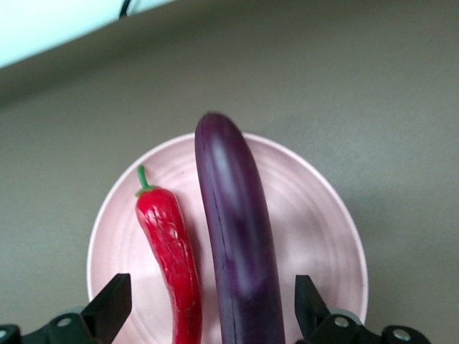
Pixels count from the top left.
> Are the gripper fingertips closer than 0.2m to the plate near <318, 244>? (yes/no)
Yes
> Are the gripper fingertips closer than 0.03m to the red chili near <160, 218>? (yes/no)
No
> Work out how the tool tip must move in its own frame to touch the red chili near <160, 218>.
0.040m left, 0.029m up, 0.032m forward
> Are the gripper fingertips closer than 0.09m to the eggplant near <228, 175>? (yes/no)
Yes
